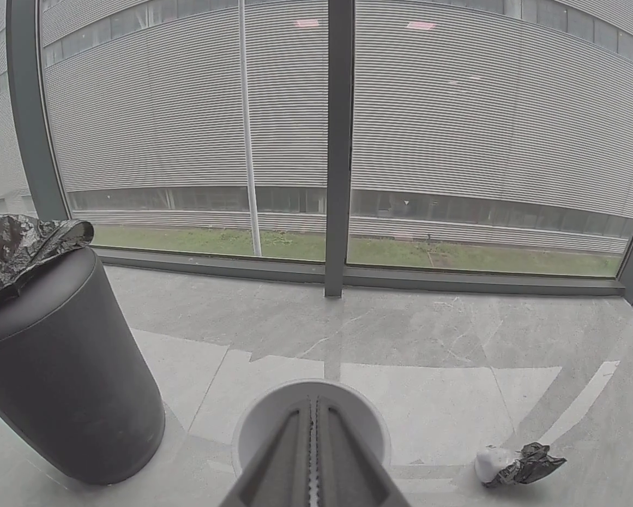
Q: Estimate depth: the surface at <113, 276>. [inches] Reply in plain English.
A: The depth is 42.7 in.
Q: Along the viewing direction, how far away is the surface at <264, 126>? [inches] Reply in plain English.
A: Somewhere near 34.5 in.
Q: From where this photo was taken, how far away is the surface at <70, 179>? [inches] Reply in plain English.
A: 41.9 in from the camera.
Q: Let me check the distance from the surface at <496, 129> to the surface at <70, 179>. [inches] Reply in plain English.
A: They're about 70.6 in apart.
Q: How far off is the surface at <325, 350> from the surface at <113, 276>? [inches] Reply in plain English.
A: Just about 39.0 in.
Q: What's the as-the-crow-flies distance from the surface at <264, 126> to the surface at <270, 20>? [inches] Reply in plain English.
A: Around 13.6 in.
